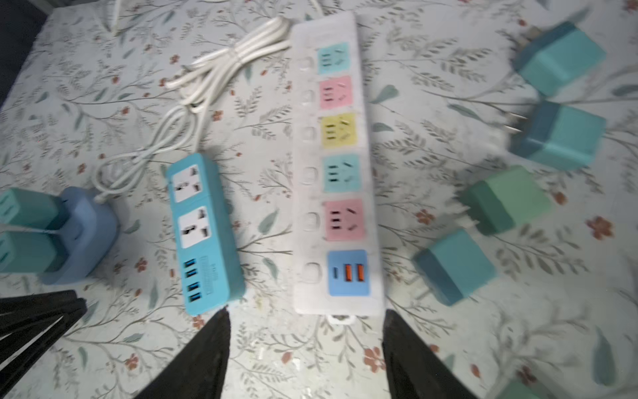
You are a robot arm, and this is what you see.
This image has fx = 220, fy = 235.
Seen from behind a backlit sign showing this photo, does the pale blue square socket block at pixel (333, 56) appear to the left or right of the teal plug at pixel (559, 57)? right
Suppose the picture is reflected across a vertical line. Would the free outlet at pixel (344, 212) then sit to the left or right of the teal plug? right
